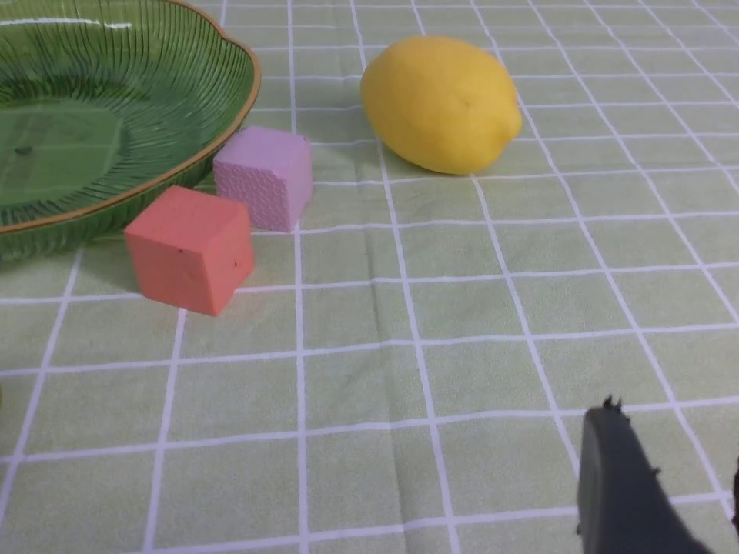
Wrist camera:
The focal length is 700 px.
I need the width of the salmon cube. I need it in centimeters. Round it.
6 centimetres.

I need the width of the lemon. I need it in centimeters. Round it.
8 centimetres.

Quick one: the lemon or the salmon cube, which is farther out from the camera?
The lemon.

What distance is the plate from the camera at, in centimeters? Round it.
42 centimetres.

